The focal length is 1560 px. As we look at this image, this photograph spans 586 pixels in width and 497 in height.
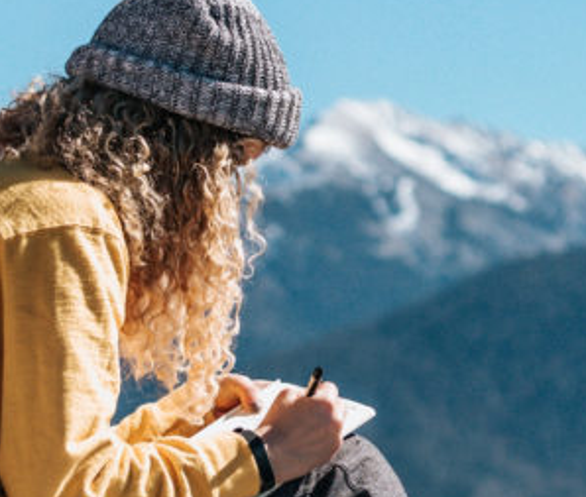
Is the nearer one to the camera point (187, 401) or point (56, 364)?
point (56, 364)

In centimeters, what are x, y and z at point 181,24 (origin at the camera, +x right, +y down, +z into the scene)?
(-28, -56, 396)

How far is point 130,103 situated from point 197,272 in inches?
18.7

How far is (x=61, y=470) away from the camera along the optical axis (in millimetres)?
3510

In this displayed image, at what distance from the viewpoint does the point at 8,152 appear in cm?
406

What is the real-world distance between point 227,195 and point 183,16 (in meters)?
0.47

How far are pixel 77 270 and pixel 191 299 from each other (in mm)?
634

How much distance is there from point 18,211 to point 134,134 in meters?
0.44

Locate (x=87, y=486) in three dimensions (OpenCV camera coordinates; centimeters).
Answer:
(-47, 55, 353)

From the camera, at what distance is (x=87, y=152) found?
12.5ft

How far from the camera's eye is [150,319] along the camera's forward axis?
4.13 m

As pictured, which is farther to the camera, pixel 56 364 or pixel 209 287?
pixel 209 287

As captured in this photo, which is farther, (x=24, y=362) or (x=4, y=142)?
(x=4, y=142)

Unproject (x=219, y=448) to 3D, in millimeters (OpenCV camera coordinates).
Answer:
(-176, 483, 3738)

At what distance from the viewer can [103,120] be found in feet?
12.8

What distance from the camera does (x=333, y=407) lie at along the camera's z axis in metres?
3.86

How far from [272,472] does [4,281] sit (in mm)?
815

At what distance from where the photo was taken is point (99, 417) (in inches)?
140

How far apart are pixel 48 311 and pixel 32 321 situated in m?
0.04

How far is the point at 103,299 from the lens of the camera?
11.7ft

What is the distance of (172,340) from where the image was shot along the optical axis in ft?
14.0
